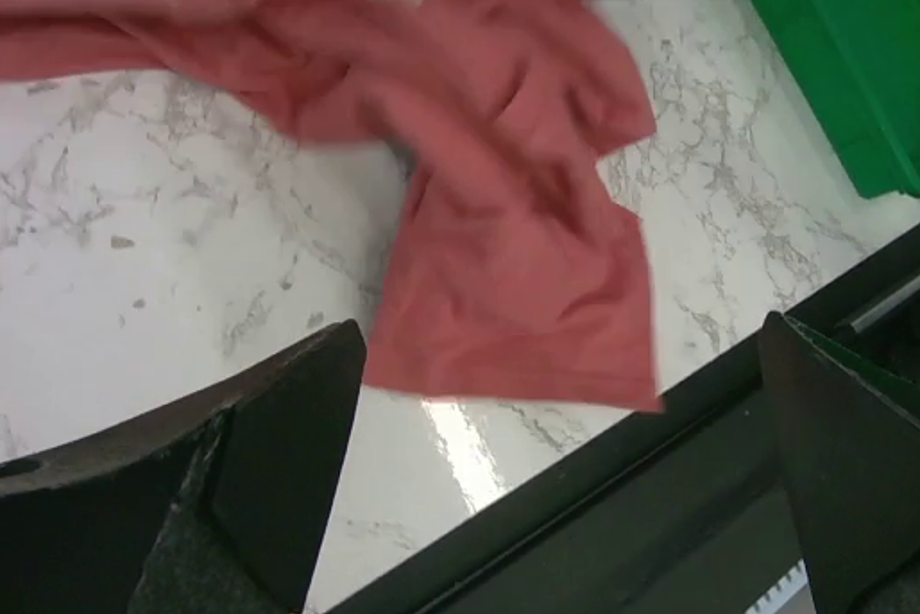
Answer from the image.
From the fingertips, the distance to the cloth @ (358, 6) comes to 32.3cm.
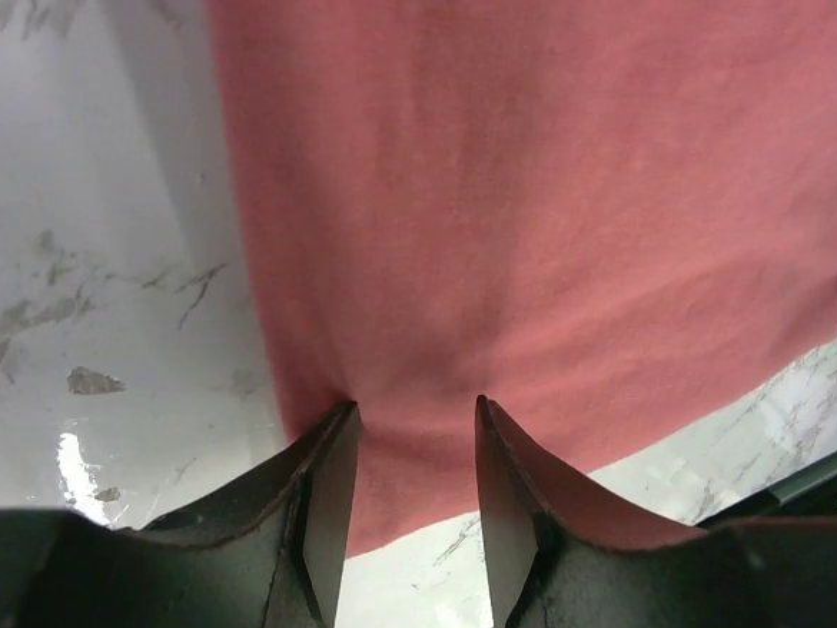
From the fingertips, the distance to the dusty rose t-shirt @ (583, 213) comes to 6.9cm.
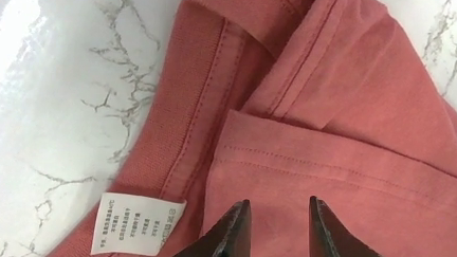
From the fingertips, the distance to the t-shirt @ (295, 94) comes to 4.7cm.
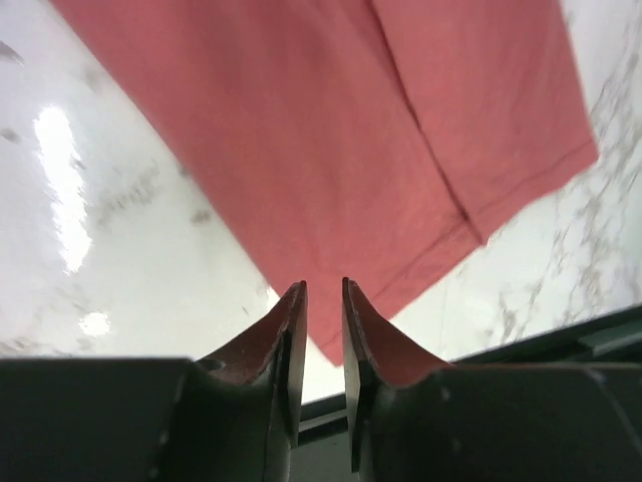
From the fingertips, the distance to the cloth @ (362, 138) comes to 11.4cm.
